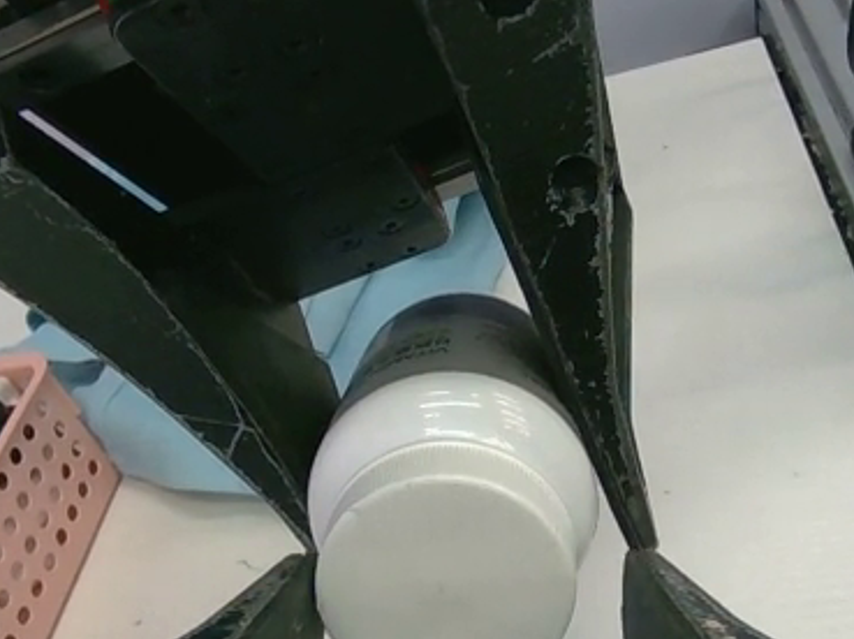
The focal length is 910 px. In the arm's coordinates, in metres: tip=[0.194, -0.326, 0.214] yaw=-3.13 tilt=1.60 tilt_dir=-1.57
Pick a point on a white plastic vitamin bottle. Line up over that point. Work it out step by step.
White plastic vitamin bottle: pixel (452, 478)
Spot straight below the gripper: (469, 568)
Gap right in the picture ≈ 0.007 m
Gap up in the picture ≈ -0.004 m
Picture right, in the arm's axes = (cos(yaw), sin(yaw)) = (cos(-3.13), sin(-3.13)) = (-1.000, -0.012)
Picture up, in the arm's axes = (-sin(yaw), cos(yaw)) = (0.012, -1.000)
Move = gap right × picture right + gap up × picture up = 0.007 × (-1.000, -0.012) + (-0.004) × (0.012, -1.000) = (-0.007, 0.004) m
New position = tip + move = (0.194, -0.326) + (-0.007, 0.004) = (0.187, -0.322) m
Distance to move = √((-0.007)² + 0.004²) = 0.008 m
Lined up to begin with (within 0.02 m)? 0.008 < 0.02, so yes
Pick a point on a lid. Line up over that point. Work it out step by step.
Lid: pixel (447, 570)
Spot straight below the gripper: (469, 568)
Gap right in the picture ≈ 0.002 m
Gap up in the picture ≈ -0.011 m
Picture right, in the arm's axes = (cos(yaw), sin(yaw)) = (cos(-3.13), sin(-3.13)) = (-1.000, -0.012)
Picture up, in the arm's axes = (-sin(yaw), cos(yaw)) = (0.012, -1.000)
Move = gap right × picture right + gap up × picture up = 0.002 × (-1.000, -0.012) + (-0.011) × (0.012, -1.000) = (-0.002, 0.011) m
New position = tip + move = (0.194, -0.326) + (-0.002, 0.011) = (0.192, -0.315) m
Distance to move = √((-0.002)² + 0.011²) = 0.011 m
Lined up to begin with (within 0.02 m)? 0.011 < 0.02, so yes
